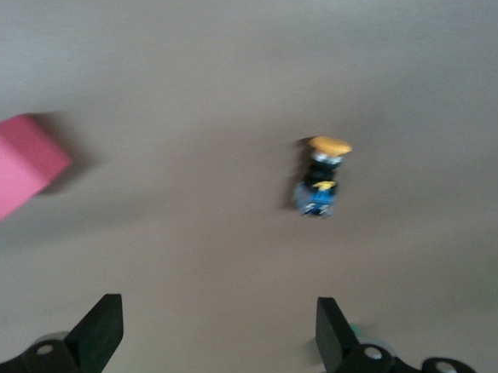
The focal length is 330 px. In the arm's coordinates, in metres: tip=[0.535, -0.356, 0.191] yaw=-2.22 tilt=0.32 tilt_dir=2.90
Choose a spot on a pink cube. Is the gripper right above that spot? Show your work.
Pink cube: at (8, 177)
Where the gripper would land: (205, 179)
Error right in the picture ≈ -0.158 m
Error up in the picture ≈ 0.034 m
Picture right, in the arm's axes = (cos(yaw), sin(yaw)) = (cos(-2.22), sin(-2.22)) = (-0.605, -0.797)
Picture up, in the arm's axes = (-sin(yaw), cos(yaw)) = (0.797, -0.605)
Move = error right × picture right + error up × picture up = -0.158 × (-0.605, -0.797) + 0.034 × (0.797, -0.605) = (0.123, 0.105) m
New position = tip + move = (0.535, -0.356) + (0.123, 0.105) = (0.658, -0.251) m
Distance to move = √(0.123² + 0.105²) = 0.162 m
Lined up (within 0.02 m)? 0.162 ≥ 0.02, so no
